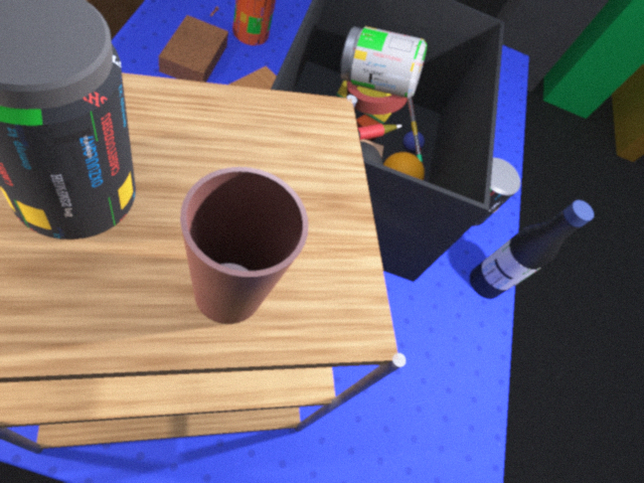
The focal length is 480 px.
<question>What's the depth to the box at (193, 50) in millimeters?</question>
<answer>844 mm</answer>
<question>What's the straight distance from the box at (193, 50) over to the marker at (375, 131) in millimeters?</question>
<answer>382 mm</answer>
<question>How far back from the lens is the marker at (375, 131) in millimeters?</question>
<answer>686 mm</answer>
<question>What is the distance between the camera and the jar at (382, 60) in millimeters?</question>
<answer>716 mm</answer>
<question>Checking: how far is the bottle at (526, 252) from my camera right now in millimeters?</question>
<answer>682 mm</answer>
<question>The surface at (596, 218) and the surface at (329, 186): which of them is farther from the lens?</question>
<answer>The surface at (596, 218)</answer>
